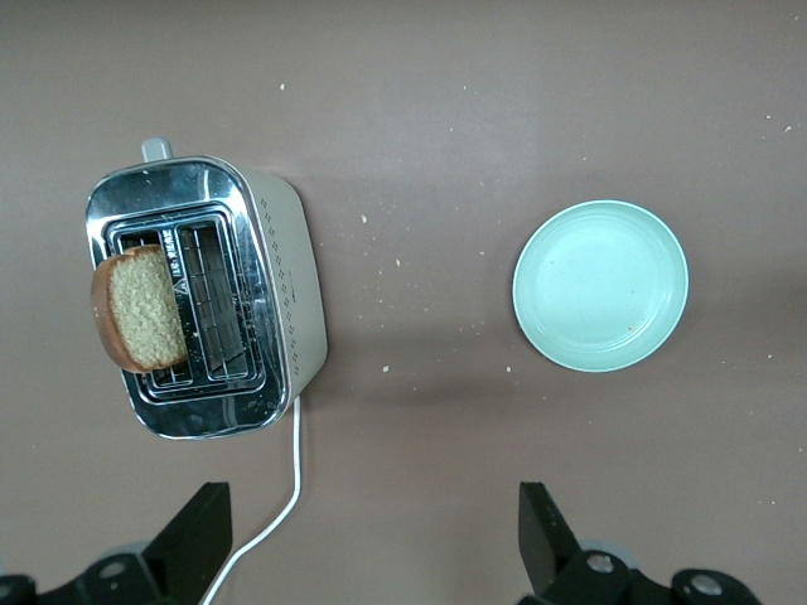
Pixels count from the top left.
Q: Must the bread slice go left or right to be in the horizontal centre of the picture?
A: right
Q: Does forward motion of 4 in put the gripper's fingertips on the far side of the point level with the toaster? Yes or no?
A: no
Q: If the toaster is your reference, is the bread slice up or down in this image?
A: down
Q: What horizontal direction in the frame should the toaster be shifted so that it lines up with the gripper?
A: right
